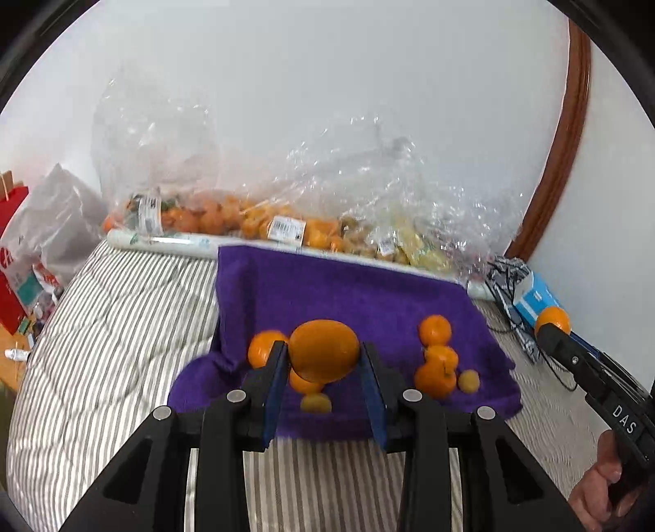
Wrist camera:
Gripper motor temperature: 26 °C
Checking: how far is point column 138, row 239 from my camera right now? Roughly 0.282 meters.
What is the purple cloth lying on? The purple cloth is lying on a striped cloth.
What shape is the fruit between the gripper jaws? Round, like a ball.
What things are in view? There are orange fruits, small yellowish-brown fruits, a purple towel, a striped cloth, plastic bags of fruit, a red bag, a black gripper and part of a hand.
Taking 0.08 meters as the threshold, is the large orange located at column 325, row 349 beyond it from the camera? Yes.
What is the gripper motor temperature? 26 °C
